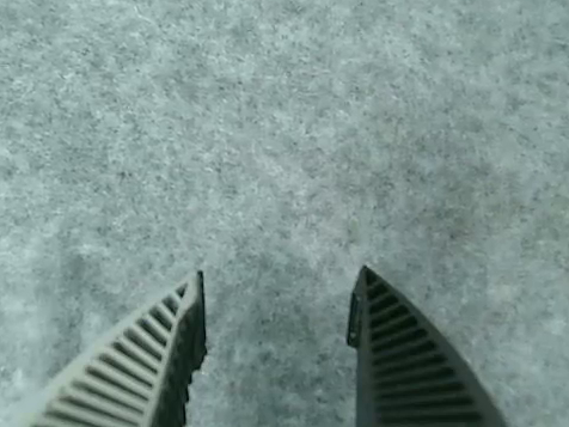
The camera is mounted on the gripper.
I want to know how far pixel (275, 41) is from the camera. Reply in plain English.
From where the picture was taken, pixel (275, 41) is about 16.8 centimetres away.

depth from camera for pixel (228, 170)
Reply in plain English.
The distance between the camera and pixel (228, 170) comes out to 15.6 centimetres.

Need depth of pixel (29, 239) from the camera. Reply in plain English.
Pixel (29, 239) appears at a camera distance of 14.5 centimetres.

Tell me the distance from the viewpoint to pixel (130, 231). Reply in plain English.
Along the camera's viewing axis, pixel (130, 231) is 14.9 centimetres out.

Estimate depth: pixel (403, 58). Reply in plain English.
The distance from the camera to pixel (403, 58) is 17.1 centimetres.

